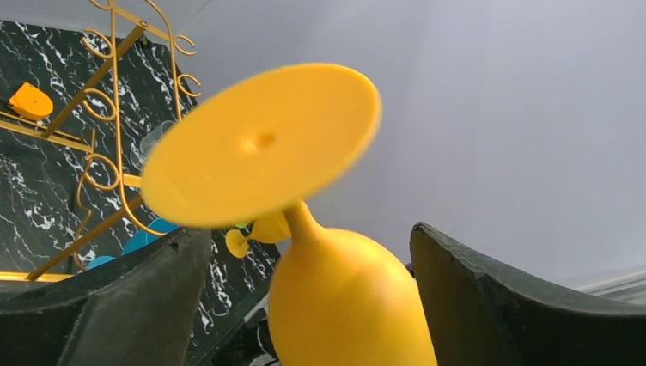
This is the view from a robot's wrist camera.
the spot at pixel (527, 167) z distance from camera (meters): 0.78
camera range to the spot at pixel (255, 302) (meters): 0.89
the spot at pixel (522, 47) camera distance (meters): 0.73
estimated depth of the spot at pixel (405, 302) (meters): 0.17
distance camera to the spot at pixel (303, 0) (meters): 0.87
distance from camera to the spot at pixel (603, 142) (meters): 0.72
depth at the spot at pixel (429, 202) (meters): 0.87
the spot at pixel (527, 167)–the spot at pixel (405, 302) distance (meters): 0.73
